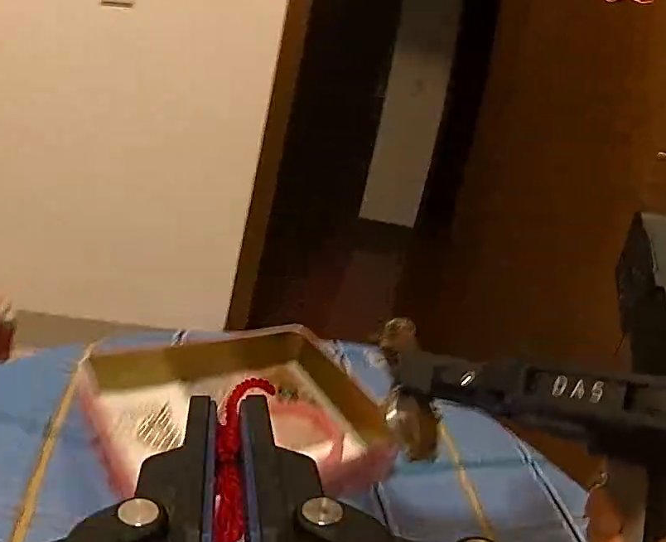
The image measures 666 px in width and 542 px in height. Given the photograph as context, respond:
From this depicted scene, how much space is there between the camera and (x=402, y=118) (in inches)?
124.07

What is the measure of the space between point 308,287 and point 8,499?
2119 millimetres

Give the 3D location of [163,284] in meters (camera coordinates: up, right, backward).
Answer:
(-0.039, -0.486, -1.412)

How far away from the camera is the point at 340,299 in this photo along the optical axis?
2.33 m

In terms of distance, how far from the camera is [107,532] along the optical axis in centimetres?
6.7

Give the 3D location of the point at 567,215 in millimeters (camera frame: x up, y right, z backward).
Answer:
(153, 660, -1313)

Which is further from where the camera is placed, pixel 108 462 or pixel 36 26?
pixel 36 26

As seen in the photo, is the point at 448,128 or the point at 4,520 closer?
the point at 4,520

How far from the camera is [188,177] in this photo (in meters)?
1.31

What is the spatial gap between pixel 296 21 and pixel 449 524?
4.097 ft

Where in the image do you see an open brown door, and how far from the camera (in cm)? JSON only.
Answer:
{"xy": [623, 82], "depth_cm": 110.5}

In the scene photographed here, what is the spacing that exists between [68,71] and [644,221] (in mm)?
1284

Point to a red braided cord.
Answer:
(231, 476)

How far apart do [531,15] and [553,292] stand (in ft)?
2.92

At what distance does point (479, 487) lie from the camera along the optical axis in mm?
375

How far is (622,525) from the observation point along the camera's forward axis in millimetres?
176

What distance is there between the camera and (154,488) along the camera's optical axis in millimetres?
84

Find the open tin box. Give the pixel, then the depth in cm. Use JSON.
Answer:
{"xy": [333, 364], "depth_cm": 41.9}

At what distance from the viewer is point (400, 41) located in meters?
2.94

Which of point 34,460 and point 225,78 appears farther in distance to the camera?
point 225,78
